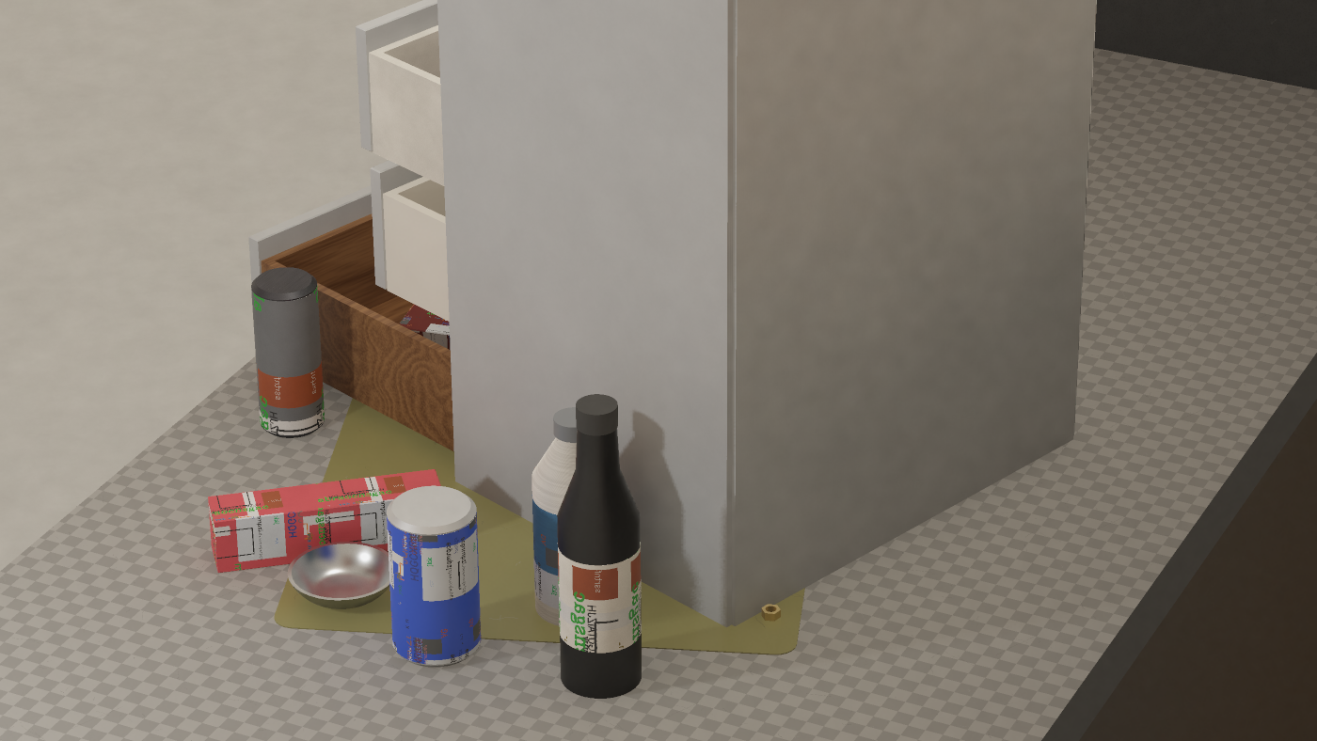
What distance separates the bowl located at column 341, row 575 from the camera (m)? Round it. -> ~3.0 m
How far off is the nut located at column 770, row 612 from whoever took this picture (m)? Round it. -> ~3.0 m
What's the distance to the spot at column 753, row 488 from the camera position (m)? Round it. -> ~2.9 m
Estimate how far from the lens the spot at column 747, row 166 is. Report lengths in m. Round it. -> ~2.8 m
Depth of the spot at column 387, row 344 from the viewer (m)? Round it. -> ~3.2 m
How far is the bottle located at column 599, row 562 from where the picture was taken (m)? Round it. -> ~2.8 m
